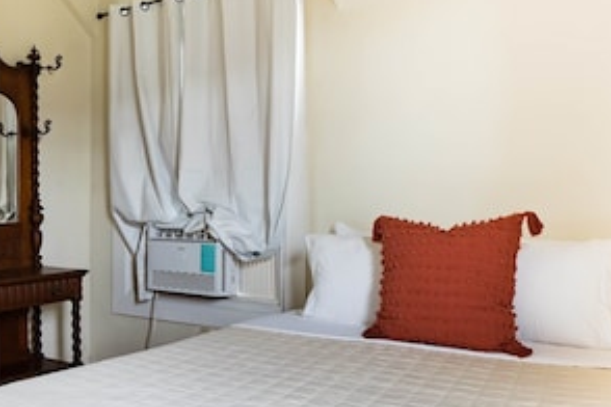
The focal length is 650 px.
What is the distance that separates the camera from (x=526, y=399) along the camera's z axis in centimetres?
172

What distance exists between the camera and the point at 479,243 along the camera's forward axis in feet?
7.77

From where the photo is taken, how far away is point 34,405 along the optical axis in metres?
1.47

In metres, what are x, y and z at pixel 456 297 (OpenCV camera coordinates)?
(0.50, 0.33, 2.32)

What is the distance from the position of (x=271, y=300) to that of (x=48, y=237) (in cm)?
139

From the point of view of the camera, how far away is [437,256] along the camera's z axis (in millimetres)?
2386

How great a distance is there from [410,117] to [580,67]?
2.22ft

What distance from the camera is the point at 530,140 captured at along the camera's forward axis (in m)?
2.82

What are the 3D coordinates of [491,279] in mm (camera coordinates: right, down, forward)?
(612, 262, 2313)

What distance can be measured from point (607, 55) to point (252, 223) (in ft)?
5.42

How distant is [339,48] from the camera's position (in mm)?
3187

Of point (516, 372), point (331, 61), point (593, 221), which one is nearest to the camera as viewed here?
point (516, 372)

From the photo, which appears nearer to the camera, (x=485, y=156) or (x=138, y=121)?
(x=485, y=156)

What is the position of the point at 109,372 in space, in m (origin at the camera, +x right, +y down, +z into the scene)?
(-0.57, 0.49, 1.79)

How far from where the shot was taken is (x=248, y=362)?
6.60 ft

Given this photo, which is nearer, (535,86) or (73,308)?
(535,86)

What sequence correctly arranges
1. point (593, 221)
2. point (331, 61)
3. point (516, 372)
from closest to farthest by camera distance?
point (516, 372) < point (593, 221) < point (331, 61)

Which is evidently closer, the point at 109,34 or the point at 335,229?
the point at 335,229

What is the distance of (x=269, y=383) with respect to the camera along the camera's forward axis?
1.79m

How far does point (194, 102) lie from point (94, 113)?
2.88ft

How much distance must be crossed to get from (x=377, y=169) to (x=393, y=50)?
21.2 inches

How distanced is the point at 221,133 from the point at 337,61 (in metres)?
0.69

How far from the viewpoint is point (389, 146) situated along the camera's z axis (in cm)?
307
